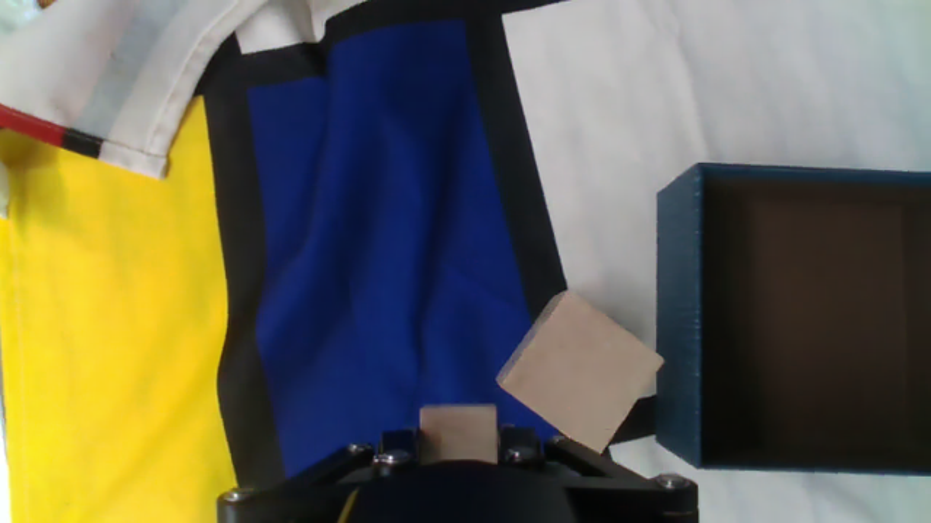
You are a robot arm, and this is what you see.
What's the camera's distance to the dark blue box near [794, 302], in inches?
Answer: About 15.2 in.
